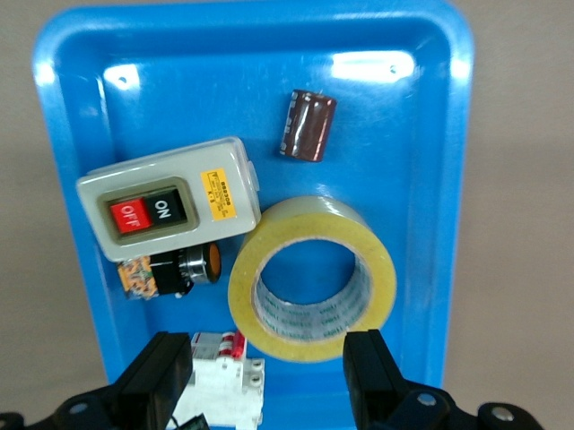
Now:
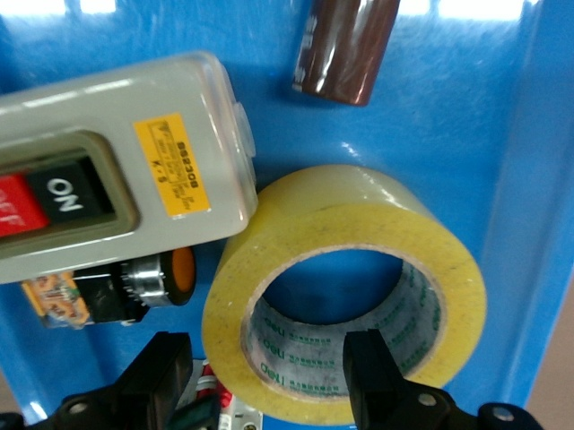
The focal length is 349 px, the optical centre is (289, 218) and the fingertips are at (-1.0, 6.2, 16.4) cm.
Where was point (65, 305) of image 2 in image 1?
[142, 283]
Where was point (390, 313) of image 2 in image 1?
[348, 293]
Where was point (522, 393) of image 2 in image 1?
[440, 341]
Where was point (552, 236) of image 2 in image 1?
[438, 234]
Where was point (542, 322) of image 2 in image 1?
[442, 291]
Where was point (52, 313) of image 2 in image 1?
[133, 288]
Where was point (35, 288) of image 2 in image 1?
[125, 272]
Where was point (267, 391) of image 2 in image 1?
[267, 335]
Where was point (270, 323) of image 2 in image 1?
[268, 300]
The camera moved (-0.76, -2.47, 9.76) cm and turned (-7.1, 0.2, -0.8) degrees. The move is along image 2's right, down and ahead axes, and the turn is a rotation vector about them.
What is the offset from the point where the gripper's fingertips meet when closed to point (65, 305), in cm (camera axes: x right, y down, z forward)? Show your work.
Match in image 1: (142, 283)
Lens distortion: small
Without the rotation = (142, 283) rotated by (7.1, -0.2, 0.8) degrees = (142, 237)
Parallax in x = 142 - 65 = 77 px
Pixels from centre = 142 - 289 = -147 px
Depth = (focal length × move right - pixels from centre × move ahead) / parallax = (349 × (-0.76) - (-147) × 9.76) / 77 = (-265.24 - (-1434.72)) / 77 = 1169.48 / 77 = 15.2 cm
Right of the camera = (x - centre x) × depth / focal length = (65 - 289) × 15.2 / 349 = -9.8 cm
Down from the camera = (y - centre y) × depth / focal length = (305 - 218) × 15.2 / 349 = 3.8 cm
From the fingertips = (right, down, depth) - fingertips = (-9.8, 3.8, 15.2) - (-1.0, 6.2, 16.4) = (-8.8, -2.4, -1.2) cm
Between the fingers? no
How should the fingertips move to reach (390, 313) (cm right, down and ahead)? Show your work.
Match in image 1: (348, 293)
Lens distortion: small
Without the rotation = (348, 293) rotated by (7.1, -0.2, 0.8) degrees = (345, 249)
Parallax in y = 249 - 313 = -64 px
Pixels from centre = 249 - 218 = 31 px
Depth = (focal length × move down - pixels from centre × move ahead) / parallax = (349 × (-2.47) - 31 × 9.76) / (-64) = (-862.03 - 302.56) / (-64) = -1164.59 / (-64) = 18.2 cm
Right of the camera = (x - centre x) × depth / focal length = (390 - 289) × 18.2 / 349 = 5.3 cm
Down from the camera = (y - centre y) × depth / focal length = (313 - 218) × 18.2 / 349 = 5.0 cm
From the fingertips = (right, down, depth) - fingertips = (5.3, 5.0, 18.2) - (-1.0, 6.2, 16.4) = (6.3, -1.2, 1.8) cm
Between the fingers? no
